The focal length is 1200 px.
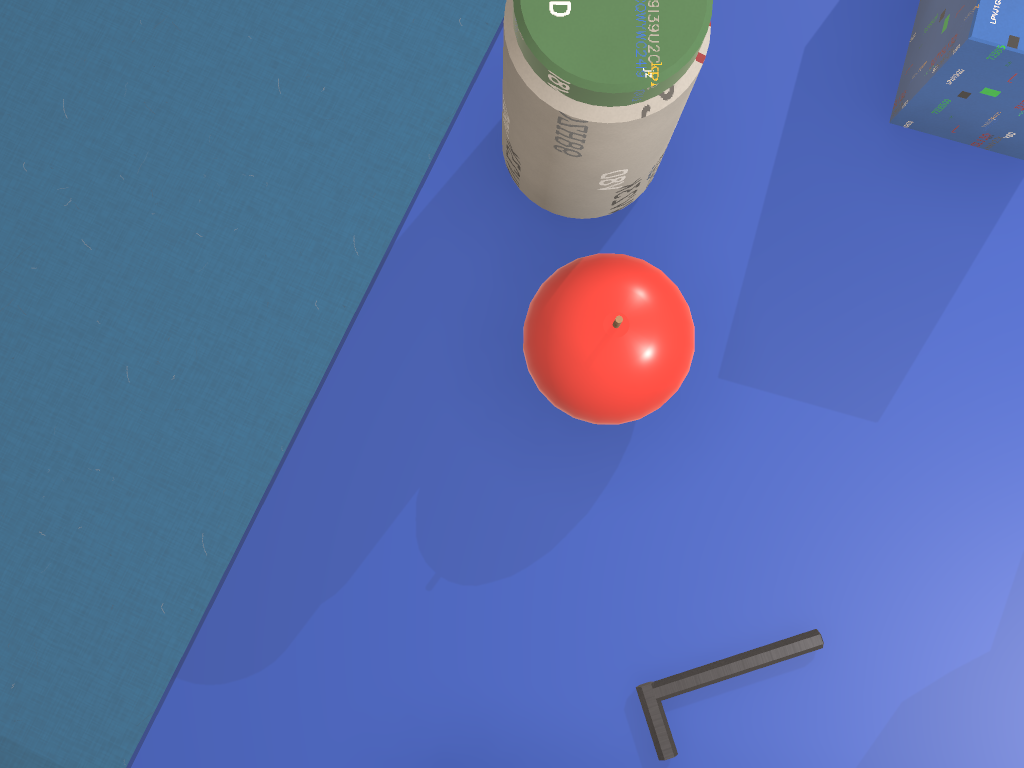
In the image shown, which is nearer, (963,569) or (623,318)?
(623,318)

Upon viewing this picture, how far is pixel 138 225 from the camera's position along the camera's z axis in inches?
50.78

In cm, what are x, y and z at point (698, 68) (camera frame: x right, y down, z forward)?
(5.8, -9.7, 36.9)

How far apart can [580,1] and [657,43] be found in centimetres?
2.6

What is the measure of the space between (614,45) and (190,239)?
3.325 feet

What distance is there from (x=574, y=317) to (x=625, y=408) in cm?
3.8

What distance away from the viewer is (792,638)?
0.46 m

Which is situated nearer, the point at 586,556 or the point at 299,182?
the point at 586,556

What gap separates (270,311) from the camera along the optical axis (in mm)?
1280

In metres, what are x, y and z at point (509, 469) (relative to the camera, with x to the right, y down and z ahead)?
(-0.001, 0.033, 0.468)

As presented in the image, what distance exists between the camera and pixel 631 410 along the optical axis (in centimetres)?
42.9

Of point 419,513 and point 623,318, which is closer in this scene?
point 623,318

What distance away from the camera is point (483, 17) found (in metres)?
1.33

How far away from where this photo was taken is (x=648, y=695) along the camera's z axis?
1.478 feet

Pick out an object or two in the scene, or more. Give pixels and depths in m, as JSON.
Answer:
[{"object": "hex key", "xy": [713, 676], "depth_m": 0.452}]

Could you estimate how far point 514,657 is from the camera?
458mm

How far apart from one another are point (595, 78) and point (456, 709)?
242 millimetres

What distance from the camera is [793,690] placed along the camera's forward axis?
1.503ft
